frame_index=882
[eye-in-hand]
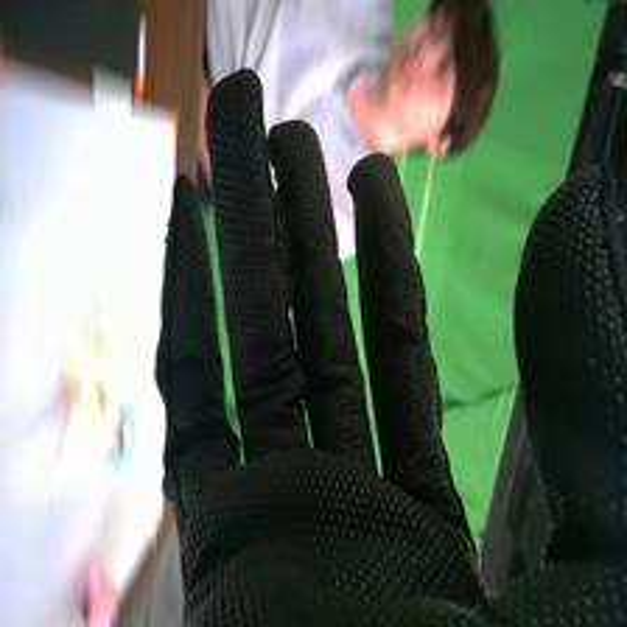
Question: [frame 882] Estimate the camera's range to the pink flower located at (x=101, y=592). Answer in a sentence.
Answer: It's 26.6 centimeters away.

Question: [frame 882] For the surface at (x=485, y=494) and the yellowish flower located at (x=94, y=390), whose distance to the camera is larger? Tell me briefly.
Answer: Farther: the surface at (x=485, y=494)

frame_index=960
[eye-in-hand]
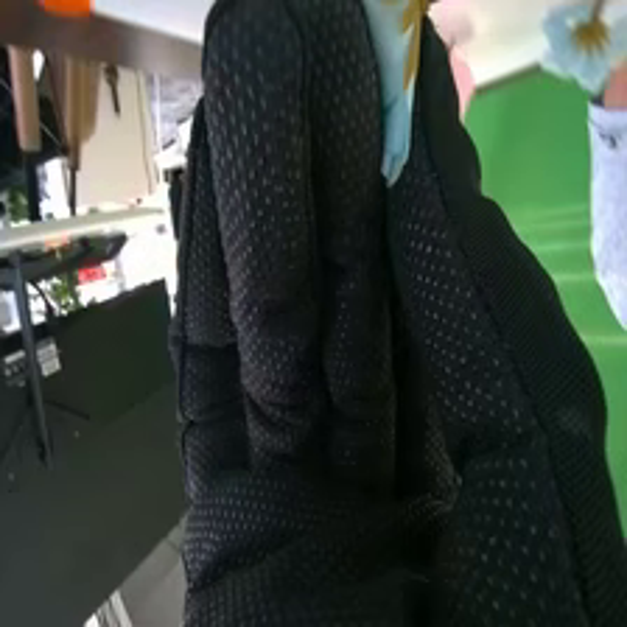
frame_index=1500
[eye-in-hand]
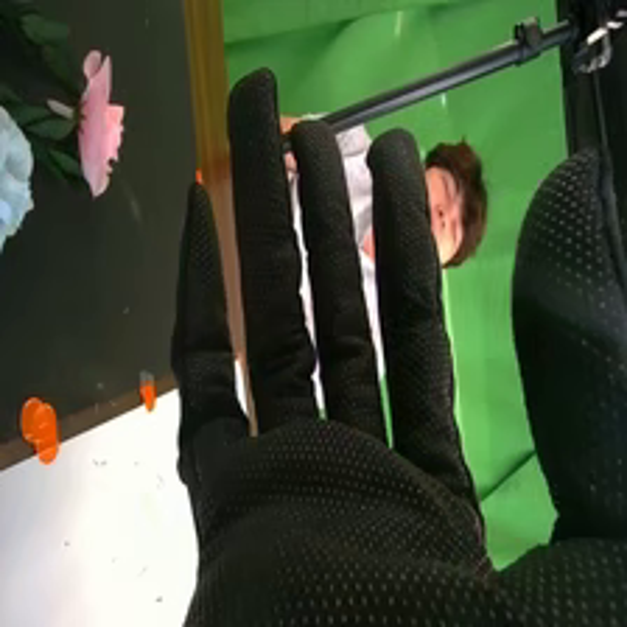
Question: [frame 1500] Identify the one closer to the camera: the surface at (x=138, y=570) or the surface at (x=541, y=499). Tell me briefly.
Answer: Looks like the surface at (x=138, y=570).

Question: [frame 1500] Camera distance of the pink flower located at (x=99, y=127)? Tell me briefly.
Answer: Roughly 18.9 centimeters from the viewpoint.

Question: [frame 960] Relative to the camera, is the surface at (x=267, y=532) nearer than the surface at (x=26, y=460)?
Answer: yep

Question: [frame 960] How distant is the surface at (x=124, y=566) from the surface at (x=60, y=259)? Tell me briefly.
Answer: Somewhere around 38.5 centimeters.

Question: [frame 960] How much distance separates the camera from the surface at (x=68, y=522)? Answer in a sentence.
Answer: It's about 59.7 centimeters away.

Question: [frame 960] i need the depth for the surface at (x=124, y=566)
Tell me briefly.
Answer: Roughly 67.5 centimeters from the viewpoint.

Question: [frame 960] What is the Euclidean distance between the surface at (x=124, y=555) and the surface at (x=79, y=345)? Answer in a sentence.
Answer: My estimate is 26.9 centimeters.

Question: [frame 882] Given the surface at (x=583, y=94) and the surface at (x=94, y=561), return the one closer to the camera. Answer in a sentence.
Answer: The surface at (x=94, y=561) is the nearer one.

